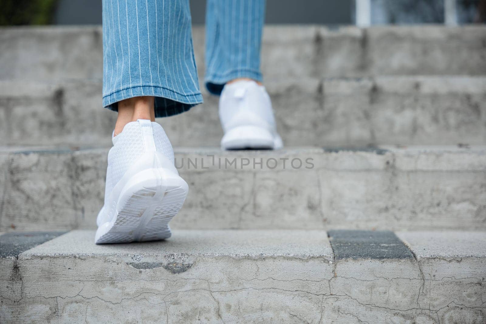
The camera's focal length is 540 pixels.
[request] Can you estimate how long the jeans hem at pixel 161,101 is, in millimetres? No need to be exact. Don't use digits.
[reply] One hundred forty-two millimetres.
[request] How wide should I open the fingers to get around the white sneaker at pixel 140,186, in millimetres? No need to be exact. Don't use digits.
[reply] One hundred eleven millimetres.
[request] How wide is the mesh sneaker upper at pixel 132,151, so I know how far to open the claw, in millimetres? No need to be exact. Don't use digits.
[reply] Eighty-four millimetres.
[request] What gripper opening do I need for the sneaker rubber sole at pixel 144,208, in millimetres? No need to be exact. Don't use digits.
[reply] Ninety-two millimetres.
[request] Estimate how far from the lens the jeans hem at pixel 161,101 is. In millimetres, please. No need to be exact. Don't use digits.
[reply] Eight hundred thirty-four millimetres.
